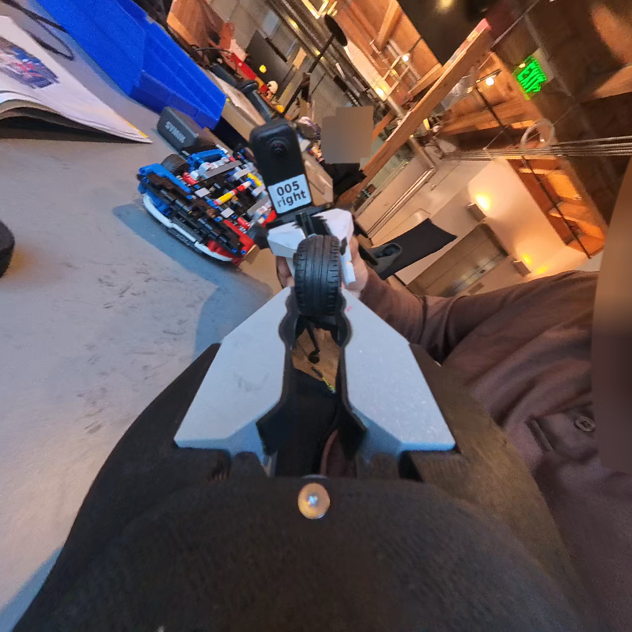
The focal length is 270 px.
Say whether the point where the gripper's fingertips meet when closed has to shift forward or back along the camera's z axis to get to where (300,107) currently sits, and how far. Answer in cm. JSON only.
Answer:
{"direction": "forward", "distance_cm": 274.0}

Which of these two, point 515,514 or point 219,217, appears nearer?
point 515,514

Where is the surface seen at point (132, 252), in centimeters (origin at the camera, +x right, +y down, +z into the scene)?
(-16.1, -5.6, 23.2)

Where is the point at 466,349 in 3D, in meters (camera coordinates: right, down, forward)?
(0.198, 0.043, 0.349)

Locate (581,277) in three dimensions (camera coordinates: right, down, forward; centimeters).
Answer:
(31.9, -4.6, 31.8)

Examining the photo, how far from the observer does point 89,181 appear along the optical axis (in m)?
0.25

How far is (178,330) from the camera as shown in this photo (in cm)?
21.1

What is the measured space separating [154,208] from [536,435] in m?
0.42

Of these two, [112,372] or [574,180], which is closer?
[112,372]

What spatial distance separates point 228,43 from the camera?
10.719ft

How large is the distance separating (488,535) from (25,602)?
14.9 centimetres

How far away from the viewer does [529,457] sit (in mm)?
226

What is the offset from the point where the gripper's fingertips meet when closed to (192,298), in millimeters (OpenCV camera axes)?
(-114, -2, 93)

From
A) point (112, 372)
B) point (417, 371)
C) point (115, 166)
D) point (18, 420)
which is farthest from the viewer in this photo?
point (115, 166)

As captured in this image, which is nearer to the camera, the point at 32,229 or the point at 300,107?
the point at 32,229

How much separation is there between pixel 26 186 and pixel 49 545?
24.3 centimetres

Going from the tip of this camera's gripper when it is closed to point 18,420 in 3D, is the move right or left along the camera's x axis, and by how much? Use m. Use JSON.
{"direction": "left", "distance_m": 0.131}

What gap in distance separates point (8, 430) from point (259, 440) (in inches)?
4.99

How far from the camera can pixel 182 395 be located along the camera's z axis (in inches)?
2.95

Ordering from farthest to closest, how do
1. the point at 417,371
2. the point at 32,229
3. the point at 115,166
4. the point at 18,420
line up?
the point at 115,166 > the point at 32,229 > the point at 18,420 > the point at 417,371

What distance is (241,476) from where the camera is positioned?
2.24 inches

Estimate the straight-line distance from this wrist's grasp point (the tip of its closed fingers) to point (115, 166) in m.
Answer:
0.31

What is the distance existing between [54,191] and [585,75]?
5.07 metres

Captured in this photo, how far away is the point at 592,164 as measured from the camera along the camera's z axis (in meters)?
3.54

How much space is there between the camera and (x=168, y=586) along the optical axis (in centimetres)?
4.0

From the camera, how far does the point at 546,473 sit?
0.700 ft

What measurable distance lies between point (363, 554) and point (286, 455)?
29.2 cm
